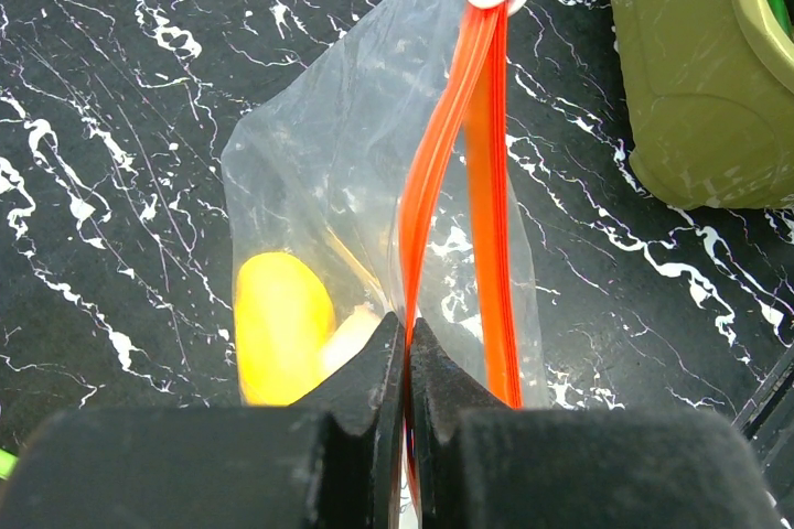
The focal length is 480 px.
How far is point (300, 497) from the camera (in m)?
0.04
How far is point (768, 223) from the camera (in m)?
0.39
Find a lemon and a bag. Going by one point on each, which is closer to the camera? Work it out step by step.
Lemon: at (283, 311), depth ≈ 30.4 cm
Bag: at (339, 261), depth ≈ 35.6 cm
Comparison: 30.4 < 35.6
Closer to the camera: lemon
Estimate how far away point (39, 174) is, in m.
0.35
